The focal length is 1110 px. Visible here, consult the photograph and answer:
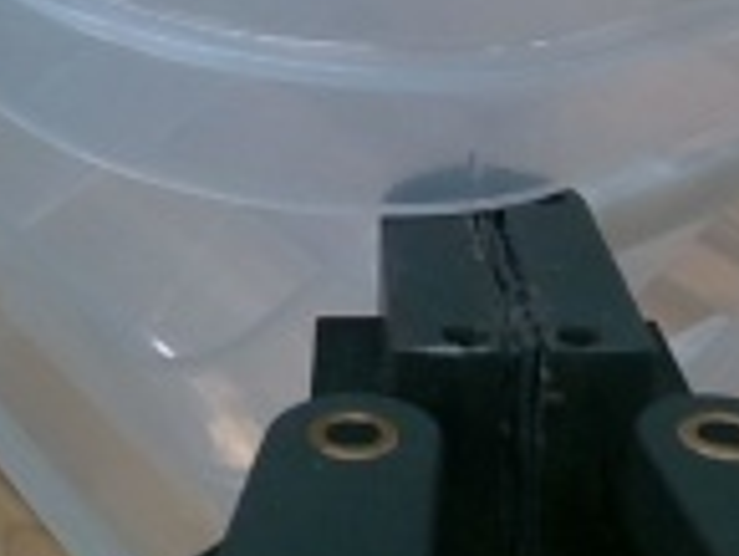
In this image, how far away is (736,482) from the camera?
0.068 meters

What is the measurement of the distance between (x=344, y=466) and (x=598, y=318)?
0.98 inches

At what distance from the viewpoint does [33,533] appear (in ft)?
0.918

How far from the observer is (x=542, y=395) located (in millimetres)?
80

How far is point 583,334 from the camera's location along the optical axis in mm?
82

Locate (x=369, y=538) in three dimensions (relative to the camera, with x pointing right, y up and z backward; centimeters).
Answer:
(0.0, -1.4, -6.3)

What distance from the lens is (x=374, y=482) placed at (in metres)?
0.068

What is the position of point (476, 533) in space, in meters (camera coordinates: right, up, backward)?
(0.008, -0.018, -0.082)

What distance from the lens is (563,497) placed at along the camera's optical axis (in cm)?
8.1

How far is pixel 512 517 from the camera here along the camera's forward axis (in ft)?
0.270

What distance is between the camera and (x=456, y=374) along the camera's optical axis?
0.080 m

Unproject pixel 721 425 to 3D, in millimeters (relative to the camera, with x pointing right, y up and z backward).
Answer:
(23, -10, -74)

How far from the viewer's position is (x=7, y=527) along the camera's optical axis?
282mm
